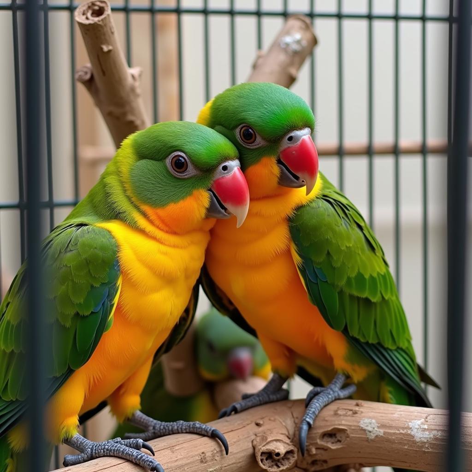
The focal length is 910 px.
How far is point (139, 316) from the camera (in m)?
0.320
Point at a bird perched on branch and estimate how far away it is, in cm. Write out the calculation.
Location: (305, 264)
Edge pixels: (237, 85), (359, 397)
Size in the image = √((359 − 237)² + (397 − 85)²) = 335 px
Real size ≈ 12.5 cm
Depth = focal length × real size ÷ size in the image = 910 × 12.5 ÷ 335 = 34.0 cm
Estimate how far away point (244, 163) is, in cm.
33.1
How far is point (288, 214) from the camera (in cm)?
33.8
